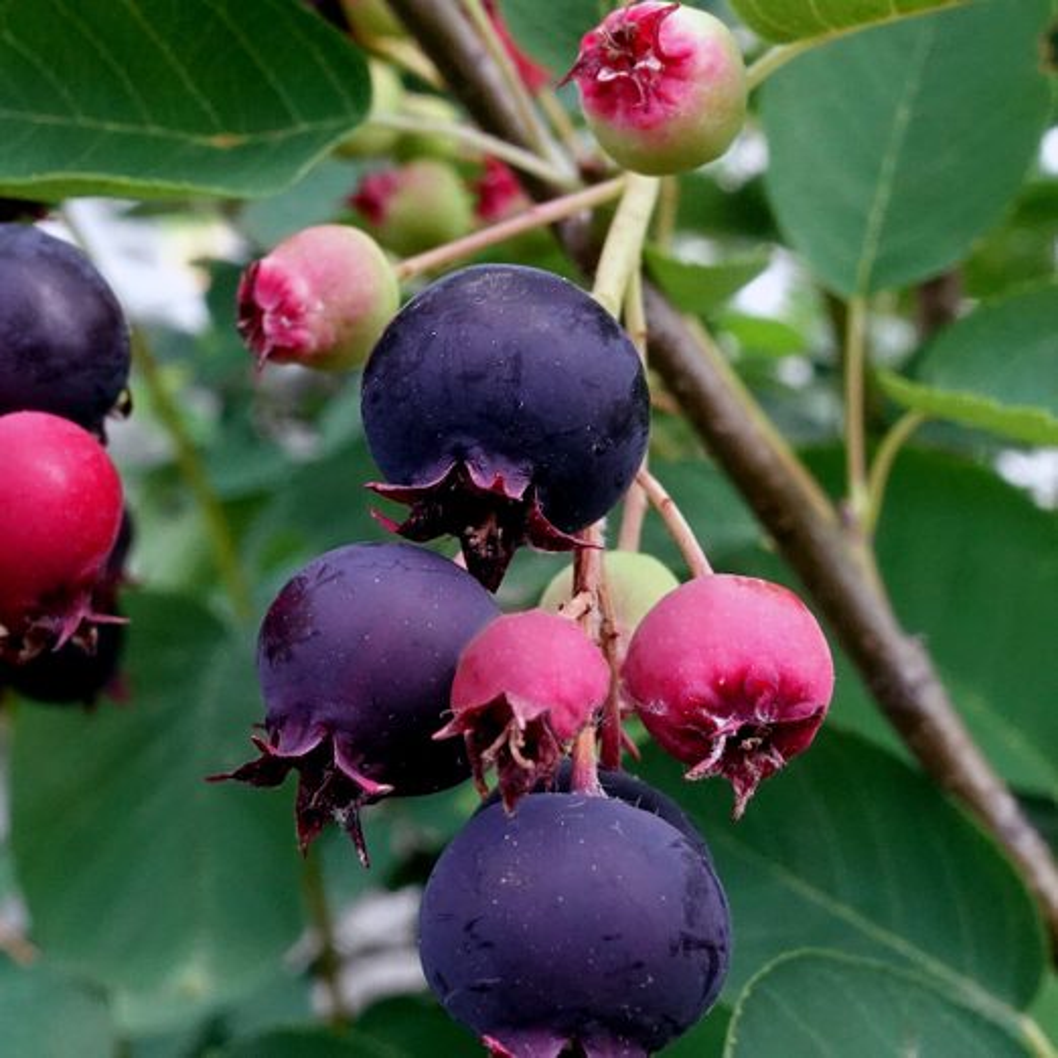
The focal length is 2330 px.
> I'd like to know the width of the purple berry with stem at <505, 412>.
A: 1.1 cm
B: 2.1 cm
A
> Which would the camera see as farther away: the green leaf at <159, 825> or the purple berry with stem at <505, 412>?
A: the purple berry with stem
B: the green leaf
B
> Tell me how far it is between the purple berry with stem at <505, 412> and the green leaf at <159, 825>.
A: 6.8 cm
B: 14.6 cm
A
